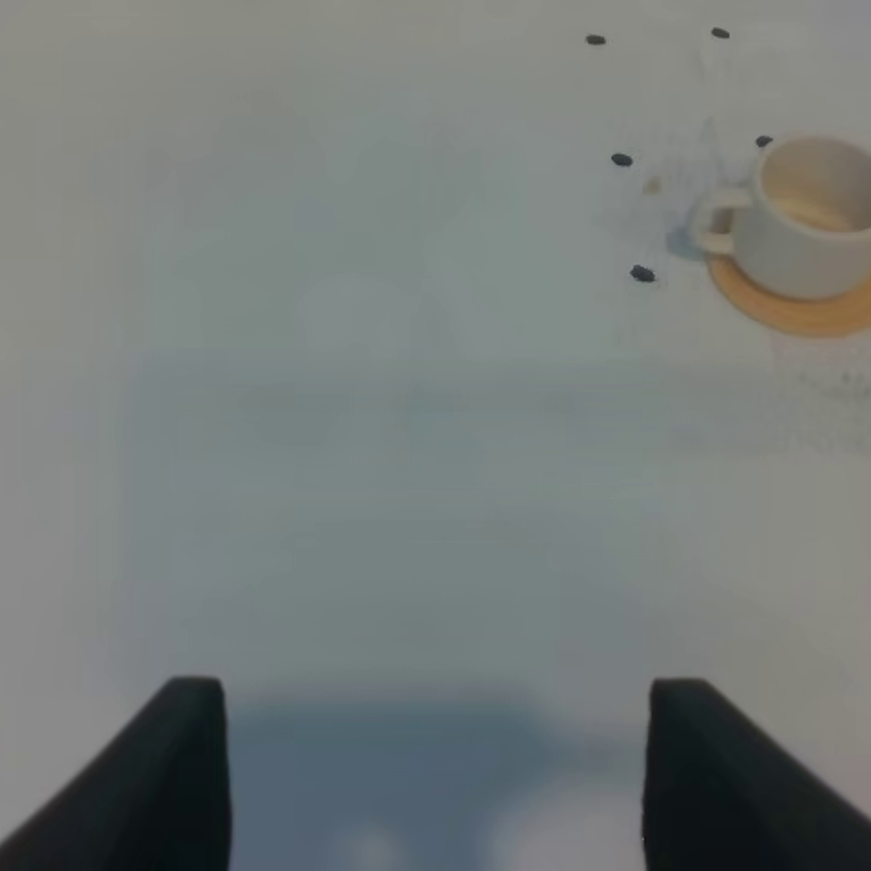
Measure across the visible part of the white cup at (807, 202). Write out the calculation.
Physical span ≈ 6.0 cm
Edges: (757, 283), (845, 142)
Span in pixels = √((845 - 757)² + (283 - 142)²) = 166 px
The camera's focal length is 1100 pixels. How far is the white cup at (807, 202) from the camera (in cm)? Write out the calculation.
Distance from the camera = focal length × physical span / span in pixels = 1100 × 6.0 / 166 = 39.8 cm
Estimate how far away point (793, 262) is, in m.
0.380
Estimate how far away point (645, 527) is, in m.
0.341
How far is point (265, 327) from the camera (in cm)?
39.0
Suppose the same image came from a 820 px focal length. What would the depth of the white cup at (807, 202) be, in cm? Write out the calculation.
Distance from the camera = focal length × physical span / span in pixels = 820 × 6.0 / 166 = 29.6 cm
